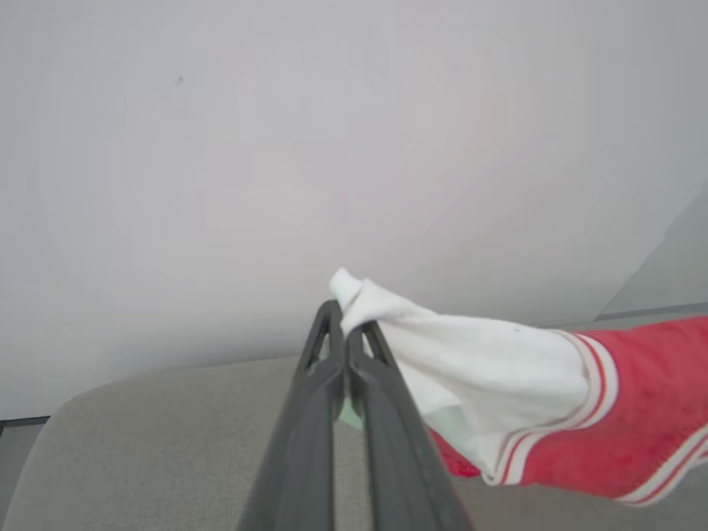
**Question:** Does the camera see the spot at (444, 150) at a greater distance than the spot at (191, 121)?
**Answer:** Yes

**Question:** Tell me whether the spot at (563, 282) is closer to the camera than the spot at (99, 424).
**Answer:** No

**Question:** Note to self: check how much farther the spot at (209, 164) is from the camera than the spot at (104, 35). Use metres.
**Answer:** The spot at (209, 164) is 0.097 meters farther back.

**Question:** How far are the spot at (64, 37) and the spot at (209, 164) from each other in metres?
**Answer:** Approximately 0.162 meters.

**Question:** distance from camera to the spot at (64, 37) in metres?
**Answer:** Estimated at 0.294 meters.

